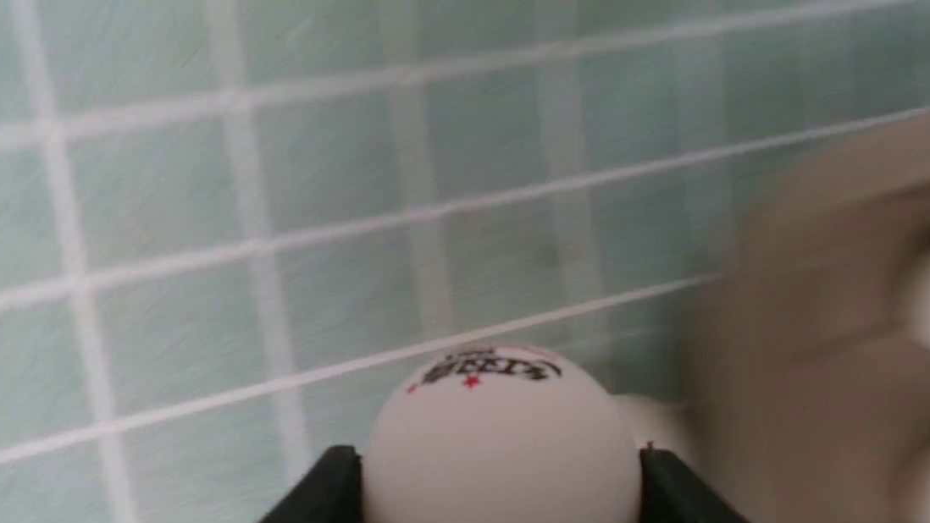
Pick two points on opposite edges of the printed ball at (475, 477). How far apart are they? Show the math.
Actual size ≈ 3.9 cm
Edge pixels: (363, 477), (640, 477)
Apparent size = 640 - 363 = 277 px
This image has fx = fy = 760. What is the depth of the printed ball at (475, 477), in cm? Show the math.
Distance from the camera = focal length * actual size / apparent size = 760 * 3.9 / 277 = 10.7 cm
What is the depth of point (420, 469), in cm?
10.5
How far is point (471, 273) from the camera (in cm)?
22.3
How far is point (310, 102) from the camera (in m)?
0.21
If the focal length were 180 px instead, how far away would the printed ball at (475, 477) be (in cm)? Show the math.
Distance from the camera = focal length * actual size / apparent size = 180 * 3.9 / 277 = 2.5 cm
